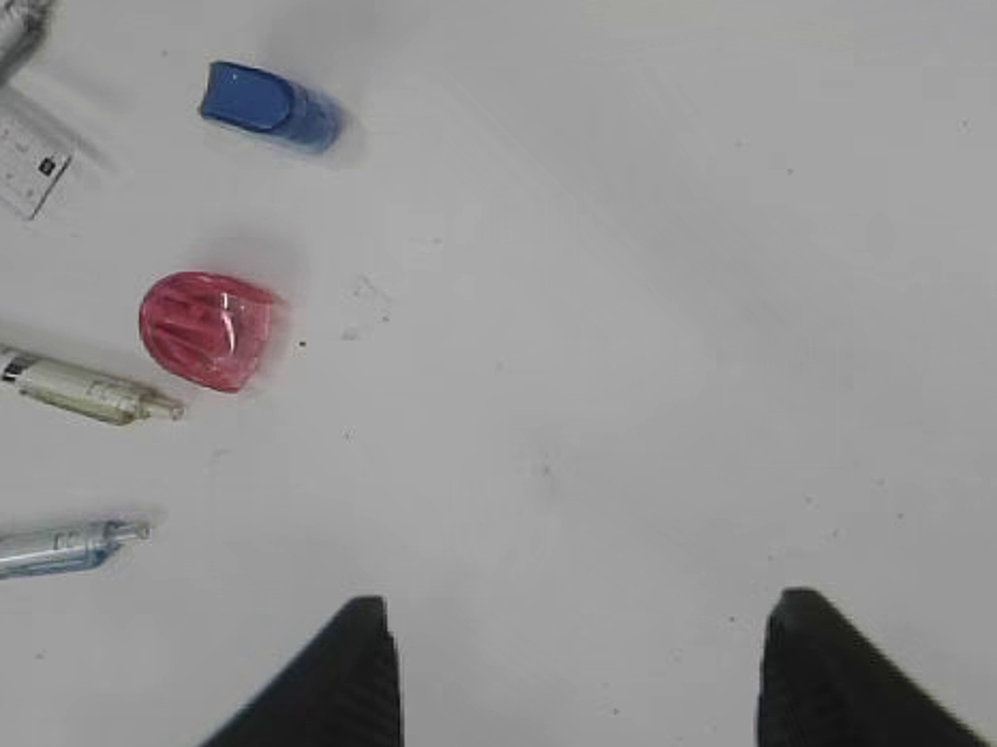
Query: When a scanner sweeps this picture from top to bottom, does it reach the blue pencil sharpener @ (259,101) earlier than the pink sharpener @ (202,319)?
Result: yes
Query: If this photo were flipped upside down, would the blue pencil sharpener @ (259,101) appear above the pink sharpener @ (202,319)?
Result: no
